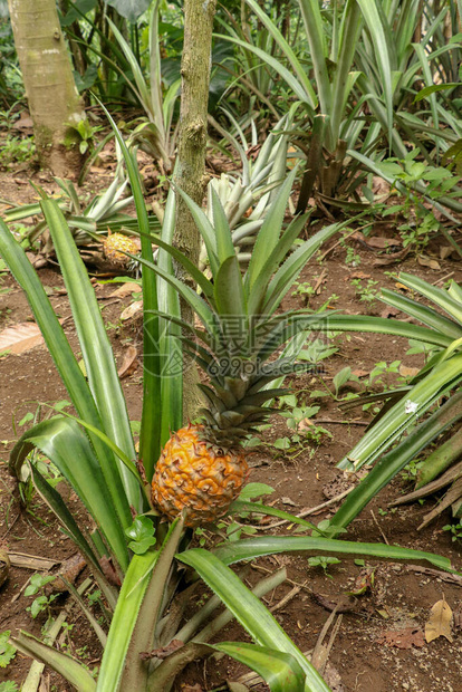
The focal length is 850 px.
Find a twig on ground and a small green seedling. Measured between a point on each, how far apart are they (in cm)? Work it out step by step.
Twig on ground: pixel (306, 511), depth ≈ 119.2 cm
Small green seedling: pixel (42, 596), depth ≈ 106.5 cm
Difference across the image ≈ 35.1 cm
Depth difference = 119.2 − 106.5 = 12.7 cm
Distance = √(difference across the image² + depth difference²) = √(35.1² + 12.7²) = 37.3 cm
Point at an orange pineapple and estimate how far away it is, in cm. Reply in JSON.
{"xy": [232, 359], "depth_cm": 90.5}
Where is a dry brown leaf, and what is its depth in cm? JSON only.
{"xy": [439, 622], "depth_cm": 104.7}
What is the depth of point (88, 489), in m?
0.94
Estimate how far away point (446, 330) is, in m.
1.19
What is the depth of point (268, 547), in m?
0.93
